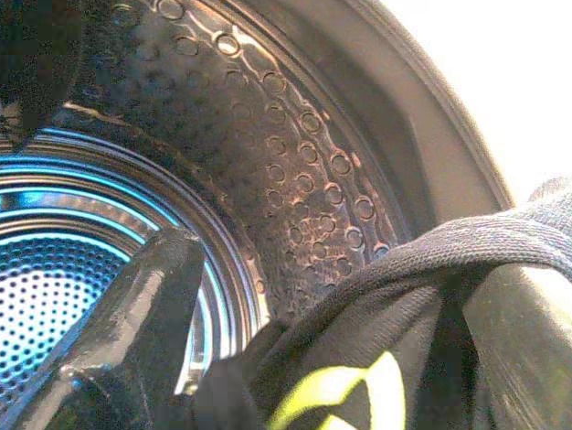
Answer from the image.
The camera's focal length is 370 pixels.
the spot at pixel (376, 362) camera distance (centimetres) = 8.7
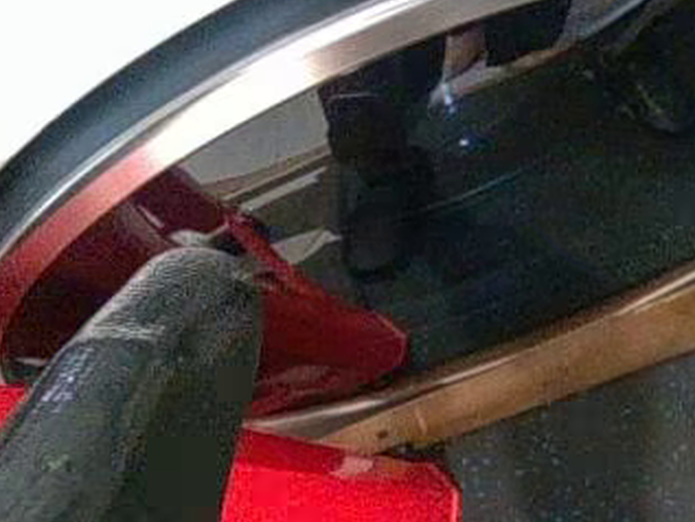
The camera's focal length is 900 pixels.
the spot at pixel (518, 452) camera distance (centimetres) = 66.1
